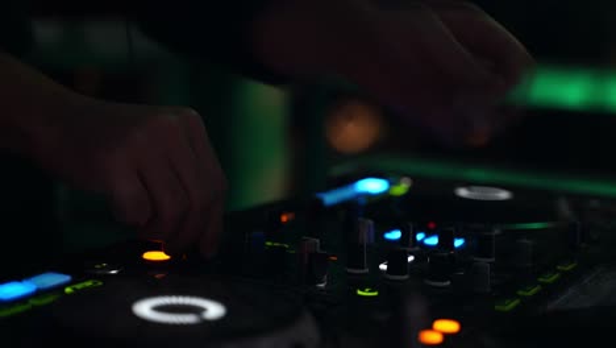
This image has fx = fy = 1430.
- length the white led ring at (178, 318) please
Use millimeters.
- Around 44 millimeters
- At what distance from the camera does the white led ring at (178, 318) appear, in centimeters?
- Around 67.9 centimeters
